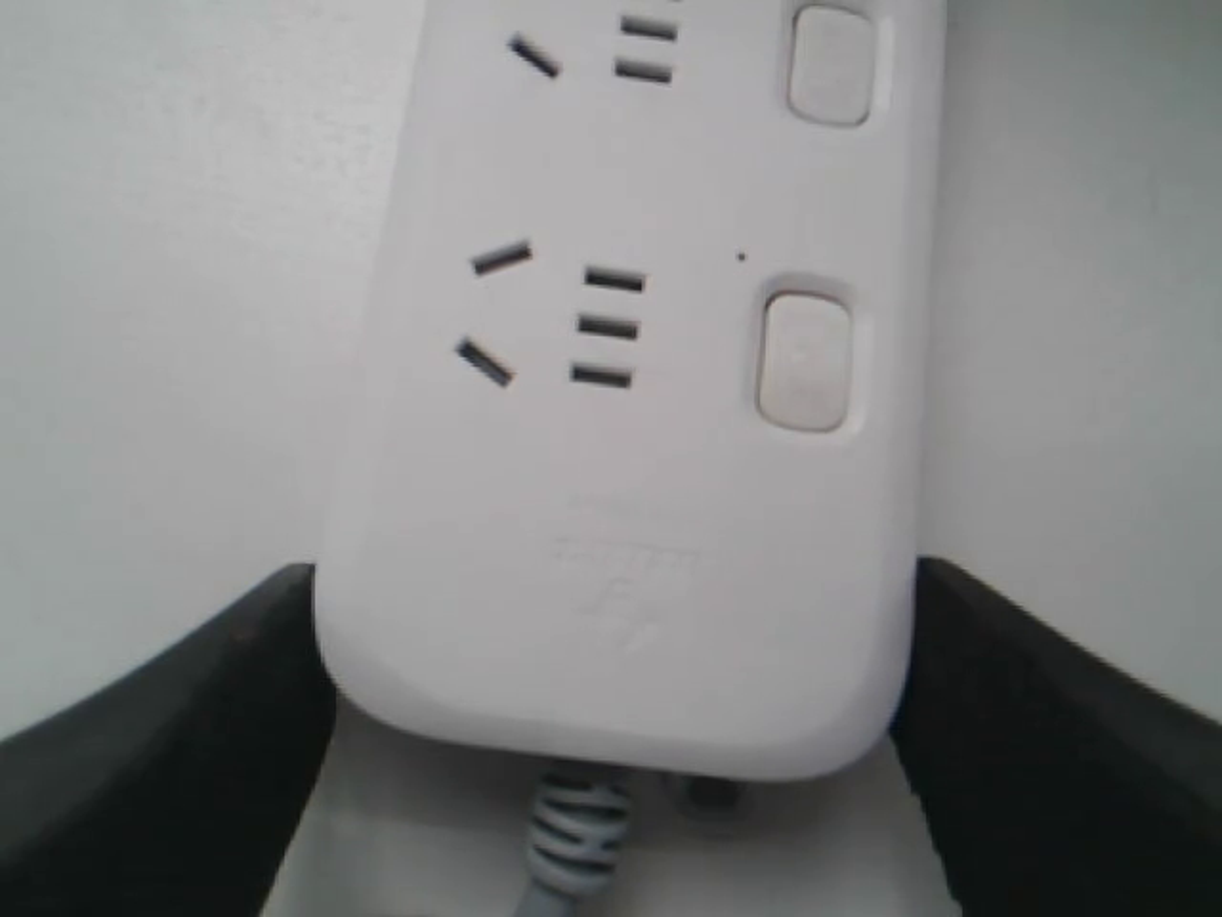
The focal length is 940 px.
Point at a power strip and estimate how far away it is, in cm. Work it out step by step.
Position in the image: (621, 539)
Opposite edges: (362, 362), (919, 393)
Apparent span = sqrt((919 - 362)**2 + (393 - 362)**2) = 558 px
Real span ~ 6.6 cm
Distance = focal length * real span / apparent span = 940 * 6.6 / 558 = 11.1 cm
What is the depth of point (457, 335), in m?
0.110
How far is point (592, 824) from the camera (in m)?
0.107
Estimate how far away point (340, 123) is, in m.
0.150
